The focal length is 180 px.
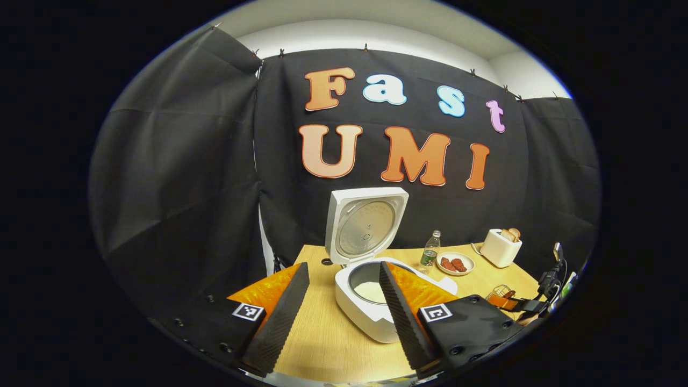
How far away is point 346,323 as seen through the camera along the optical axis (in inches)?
14.20

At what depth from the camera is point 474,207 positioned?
80.5 centimetres

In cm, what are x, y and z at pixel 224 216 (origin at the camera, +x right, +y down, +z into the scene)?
(-54.3, 10.9, 64.7)

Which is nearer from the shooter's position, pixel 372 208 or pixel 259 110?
pixel 372 208

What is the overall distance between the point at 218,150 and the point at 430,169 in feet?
3.322

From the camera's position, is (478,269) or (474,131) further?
(474,131)

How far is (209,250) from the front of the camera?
1.723 feet

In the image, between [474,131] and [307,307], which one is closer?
[307,307]

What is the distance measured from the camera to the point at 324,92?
29.64 inches

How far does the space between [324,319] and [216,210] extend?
2.093 ft

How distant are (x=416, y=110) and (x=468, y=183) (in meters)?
0.536

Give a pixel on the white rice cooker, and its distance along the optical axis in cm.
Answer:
(371, 323), 26.4 cm

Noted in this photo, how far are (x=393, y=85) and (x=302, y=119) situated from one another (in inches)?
21.11

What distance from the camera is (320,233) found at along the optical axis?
3.246 feet

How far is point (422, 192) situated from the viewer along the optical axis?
823mm

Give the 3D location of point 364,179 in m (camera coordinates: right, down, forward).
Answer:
(0.103, -0.095, 0.848)

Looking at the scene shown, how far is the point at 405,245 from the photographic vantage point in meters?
0.903

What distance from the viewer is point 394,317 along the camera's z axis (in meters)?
0.082
